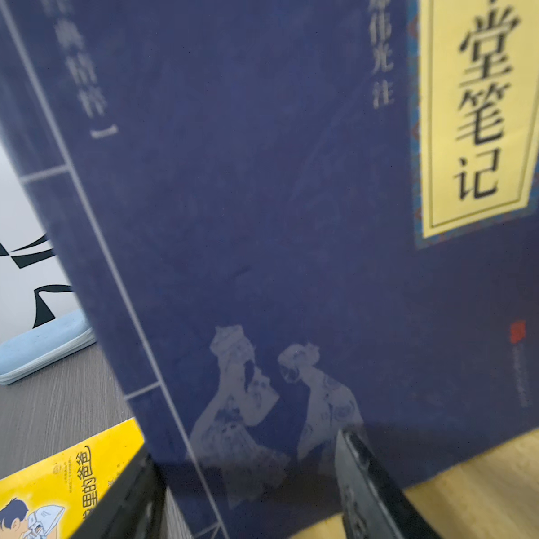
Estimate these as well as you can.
If the robot shifts sideways to the camera's right, does it go toward or away from the yellow book at (39, 504)?

Away from.

If the yellow book at (39, 504) were picked up and set down right beside the navy book at (302, 178), would it have moved mostly toward the camera or away from the camera?

Toward the camera.

To line the yellow book at (39, 504) up vertically with the navy book at (302, 178) in the picture, must the yellow book at (39, 504) slide to the left?

No.

